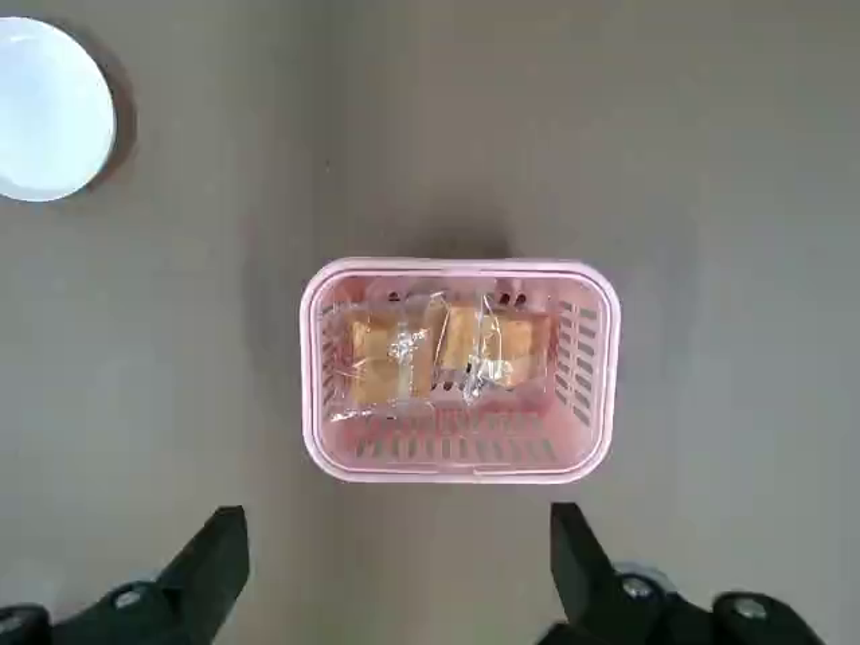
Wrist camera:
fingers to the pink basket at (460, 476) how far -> ~31 cm
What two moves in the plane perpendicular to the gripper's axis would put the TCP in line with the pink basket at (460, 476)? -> right by 3 cm, then down by 11 cm
